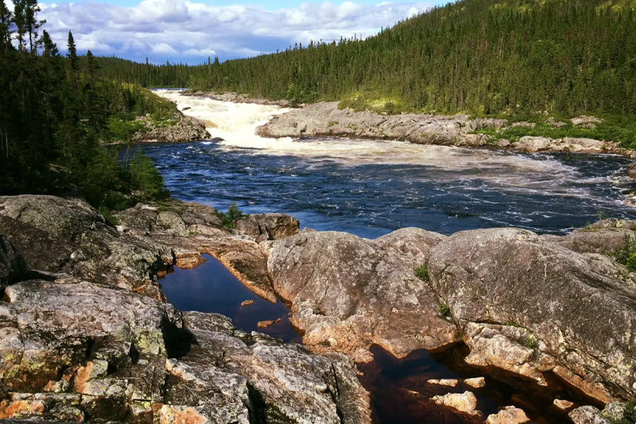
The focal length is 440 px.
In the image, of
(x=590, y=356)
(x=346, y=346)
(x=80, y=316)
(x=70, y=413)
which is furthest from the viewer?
(x=346, y=346)

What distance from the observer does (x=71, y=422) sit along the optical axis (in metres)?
7.75

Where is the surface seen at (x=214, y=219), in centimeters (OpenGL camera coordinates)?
(-722, -51, -3081)

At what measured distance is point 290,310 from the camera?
61.6 feet

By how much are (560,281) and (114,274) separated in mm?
17292

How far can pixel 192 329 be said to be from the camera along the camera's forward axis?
13.0 metres

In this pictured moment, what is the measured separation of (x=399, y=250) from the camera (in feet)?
70.3

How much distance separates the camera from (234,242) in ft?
84.4

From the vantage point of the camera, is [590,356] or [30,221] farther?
[30,221]

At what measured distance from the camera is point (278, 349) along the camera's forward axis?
12789mm

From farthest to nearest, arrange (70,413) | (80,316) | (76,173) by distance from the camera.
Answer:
(76,173)
(80,316)
(70,413)

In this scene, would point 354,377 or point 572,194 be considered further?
point 572,194

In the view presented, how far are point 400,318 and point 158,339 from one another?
388 inches

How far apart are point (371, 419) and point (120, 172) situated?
30.1m

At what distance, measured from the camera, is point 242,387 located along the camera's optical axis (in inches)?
382

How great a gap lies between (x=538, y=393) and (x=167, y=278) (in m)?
15.9

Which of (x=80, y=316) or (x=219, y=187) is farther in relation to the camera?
(x=219, y=187)

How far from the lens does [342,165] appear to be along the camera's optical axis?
65.3 metres

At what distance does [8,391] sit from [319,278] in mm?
12338

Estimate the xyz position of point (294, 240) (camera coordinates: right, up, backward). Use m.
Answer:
(-1.15, -1.42, -21.83)

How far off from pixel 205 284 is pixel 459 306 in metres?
11.5

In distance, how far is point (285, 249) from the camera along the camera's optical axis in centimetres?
2178

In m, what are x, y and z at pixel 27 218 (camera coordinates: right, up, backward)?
(-11.97, -0.27, -18.19)
